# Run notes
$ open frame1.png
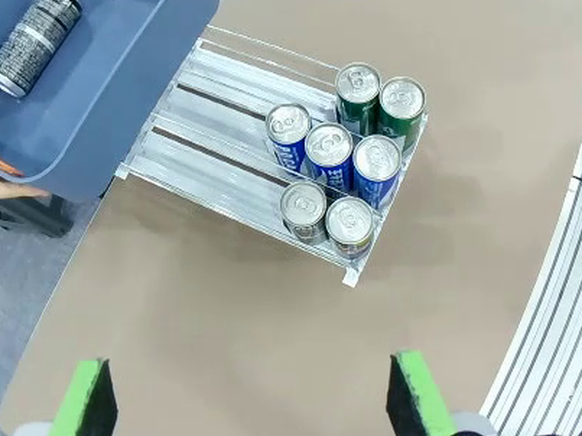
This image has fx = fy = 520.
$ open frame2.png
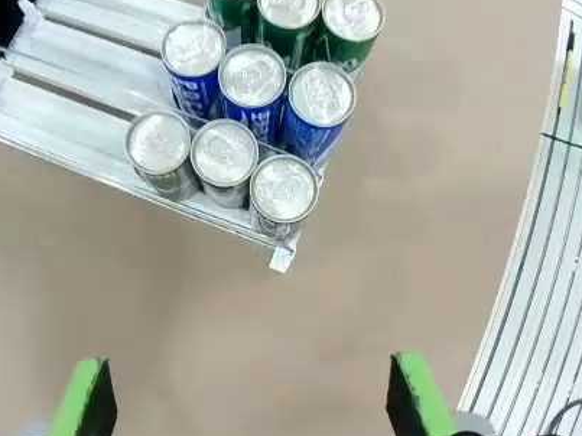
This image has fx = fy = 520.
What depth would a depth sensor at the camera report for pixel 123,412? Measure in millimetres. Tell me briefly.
It's about 468 mm away.
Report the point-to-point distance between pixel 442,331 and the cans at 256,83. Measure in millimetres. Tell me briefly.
309 mm or so.
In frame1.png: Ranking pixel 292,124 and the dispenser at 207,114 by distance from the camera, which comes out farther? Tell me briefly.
The dispenser at 207,114.
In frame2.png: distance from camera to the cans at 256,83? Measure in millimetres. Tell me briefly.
Approximately 381 mm.
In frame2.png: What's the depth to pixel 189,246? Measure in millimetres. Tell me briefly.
498 mm, roughly.
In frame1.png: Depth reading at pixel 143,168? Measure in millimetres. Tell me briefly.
Looks like 724 mm.
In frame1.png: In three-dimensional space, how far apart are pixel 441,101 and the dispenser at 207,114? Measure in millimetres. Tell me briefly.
I'd say 334 mm.
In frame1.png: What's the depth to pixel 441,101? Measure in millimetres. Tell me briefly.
Estimated at 699 mm.
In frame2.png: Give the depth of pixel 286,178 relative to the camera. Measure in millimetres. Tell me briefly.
389 mm, roughly.
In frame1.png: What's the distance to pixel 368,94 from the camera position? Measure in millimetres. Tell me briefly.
Its depth is about 563 mm.
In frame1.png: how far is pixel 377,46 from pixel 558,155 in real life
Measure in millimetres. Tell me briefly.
That's roughly 304 mm.
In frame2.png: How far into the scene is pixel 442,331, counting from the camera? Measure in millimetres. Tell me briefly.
Roughly 508 mm.
